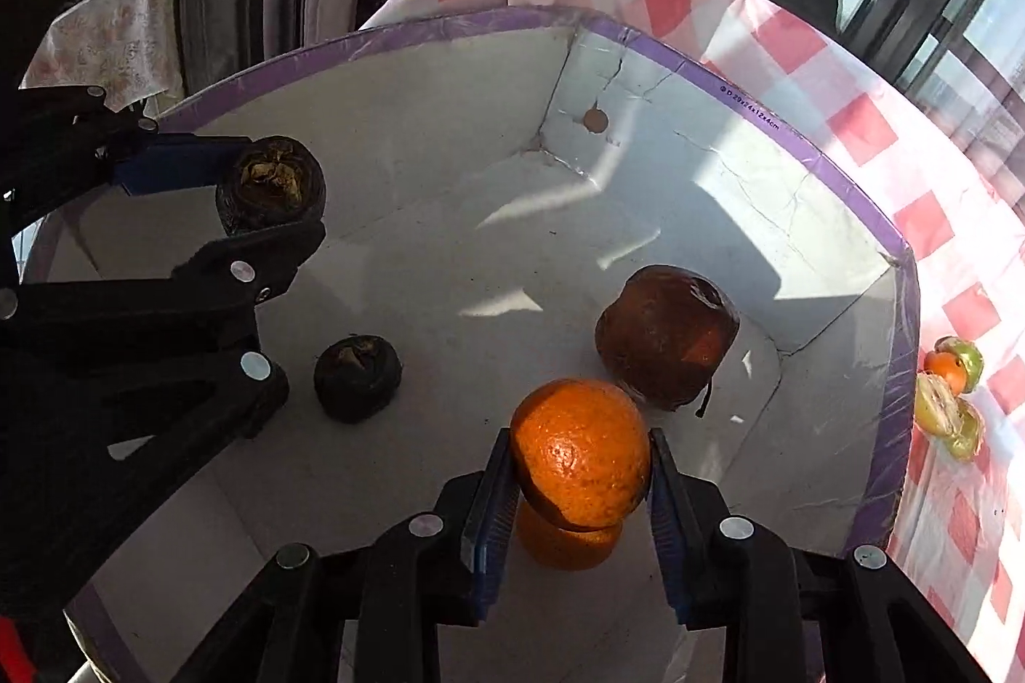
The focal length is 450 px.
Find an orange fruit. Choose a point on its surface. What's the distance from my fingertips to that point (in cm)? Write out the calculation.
Where the fingertips would meet: at (584, 458), depth ≈ 12.9 cm
Orange fruit: at (579, 439), depth ≈ 9.4 cm
Ahead = object depth − fingertip depth = 9.4 − 12.9 = -3.5 cm
Right of the fingertips ≈ -0.1 cm
Down from the fingertips ≈ -1.4 cm
Distance = √(ahead² + right² + down²) = √((-3.5)² + (-0.1)² + (-1.4)²) = 3.8 cm
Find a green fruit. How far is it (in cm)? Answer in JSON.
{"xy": [935, 406], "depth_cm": 27.1}
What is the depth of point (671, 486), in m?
0.09
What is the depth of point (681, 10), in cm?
29.8
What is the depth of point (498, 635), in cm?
14.6
